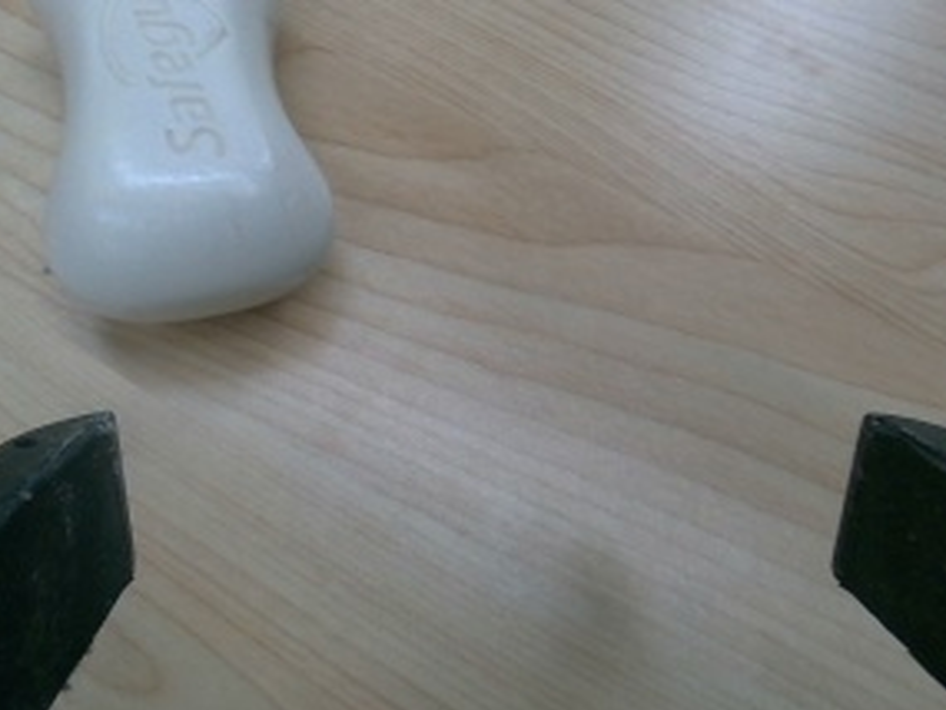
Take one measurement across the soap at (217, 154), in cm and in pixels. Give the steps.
Physical size ~ 4.4 cm
Edge pixels: (56, 163), (308, 150)
Size in the image = sqrt((308 - 56)**2 + (163 - 150)**2) = 252 px
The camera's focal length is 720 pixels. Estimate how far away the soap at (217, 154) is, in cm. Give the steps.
Distance = focal length * physical size / size in the image = 720 * 4.4 / 252 = 12.6 cm
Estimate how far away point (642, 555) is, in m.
0.136
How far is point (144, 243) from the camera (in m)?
0.121
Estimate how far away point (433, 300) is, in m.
0.150
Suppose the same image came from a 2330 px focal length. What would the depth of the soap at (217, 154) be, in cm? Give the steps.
Distance = focal length * physical size / size in the image = 2330 * 4.4 / 252 = 40.7 cm
